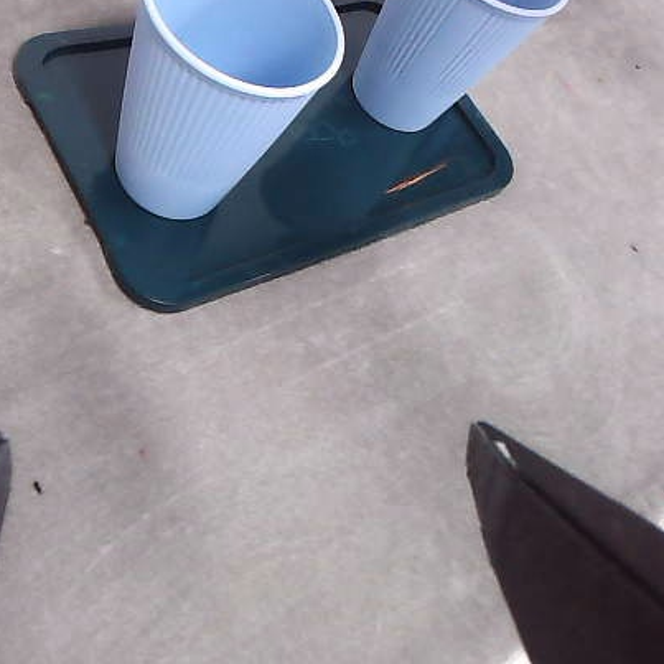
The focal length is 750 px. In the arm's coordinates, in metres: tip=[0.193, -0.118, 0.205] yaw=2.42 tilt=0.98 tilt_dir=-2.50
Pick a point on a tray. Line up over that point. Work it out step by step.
Tray: at (345, 182)
Going straight down, the gripper lands at: (94, 629)
Gap right in the picture ≈ 0.112 m
Gap up in the picture ≈ 0.226 m
Picture right, in the arm's axes = (cos(yaw), sin(yaw)) = (cos(2.42), sin(2.42)) = (-0.751, 0.661)
Picture up, in the arm's axes = (-sin(yaw), cos(yaw)) = (-0.661, -0.751)
Move = gap right × picture right + gap up × picture up = 0.112 × (-0.751, 0.661) + 0.226 × (-0.661, -0.751) = (-0.233, -0.096) m
Goal = tip + move = (0.193, -0.118) + (-0.233, -0.096) = (-0.040, -0.214) m
Distance to move = √((-0.233)² + (-0.096)²) = 0.252 m
Lined up already (within 0.02 m)? 0.252 ≥ 0.02, so no
